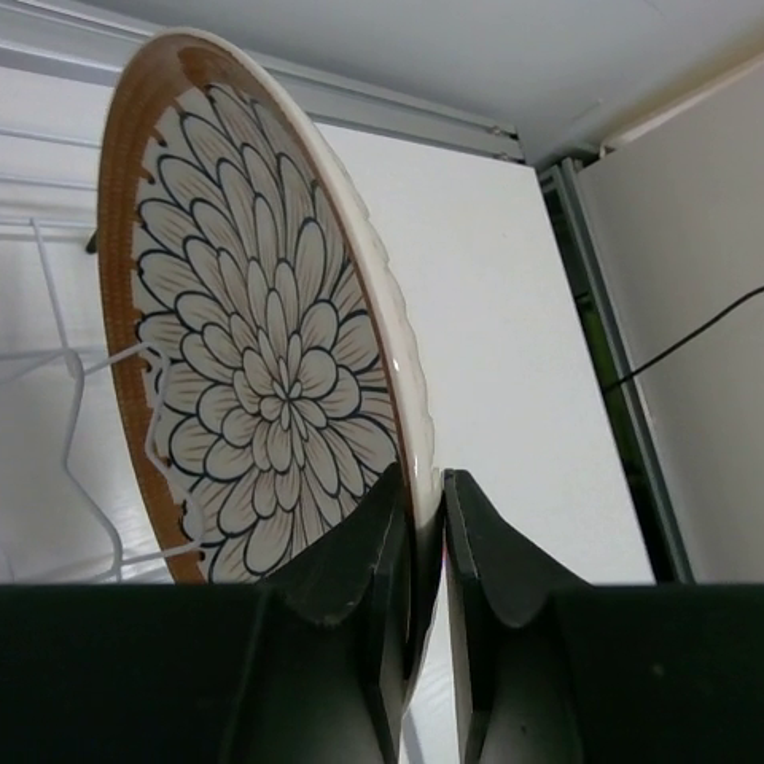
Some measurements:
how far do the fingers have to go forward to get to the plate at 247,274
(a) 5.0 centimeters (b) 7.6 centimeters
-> b
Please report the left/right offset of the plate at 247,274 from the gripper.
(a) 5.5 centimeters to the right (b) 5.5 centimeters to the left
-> b
